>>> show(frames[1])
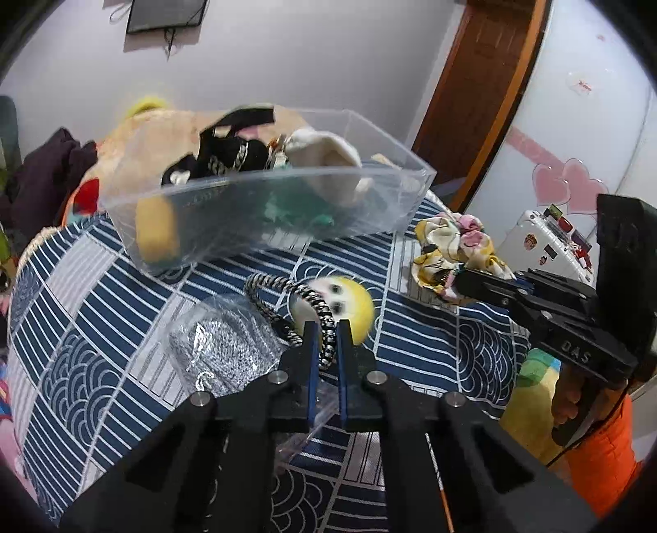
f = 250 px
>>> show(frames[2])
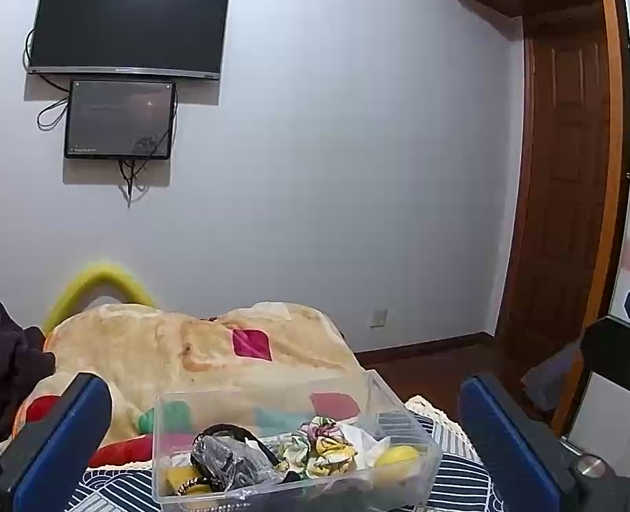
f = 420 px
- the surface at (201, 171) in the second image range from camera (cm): 155.6
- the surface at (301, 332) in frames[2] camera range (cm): 98.2
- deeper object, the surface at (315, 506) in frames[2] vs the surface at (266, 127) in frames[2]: surface at (266, 127) in frames[2]
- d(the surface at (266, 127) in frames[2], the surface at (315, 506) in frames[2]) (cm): 151.3
